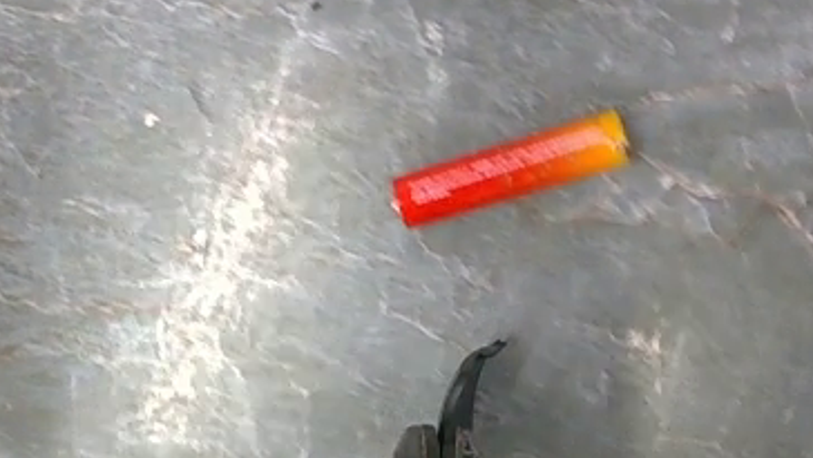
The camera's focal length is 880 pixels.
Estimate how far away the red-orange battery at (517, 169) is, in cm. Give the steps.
True size ≈ 4.2 cm
Edge pixels: (397, 207), (623, 136)
Apparent size = √((623 - 397)² + (207 - 136)²) = 237 px
Distance from the camera = focal length × true size / apparent size = 880 × 4.2 / 237 = 15.6 cm
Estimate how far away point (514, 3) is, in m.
0.160
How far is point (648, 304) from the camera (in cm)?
16.7
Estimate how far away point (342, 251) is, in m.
0.171
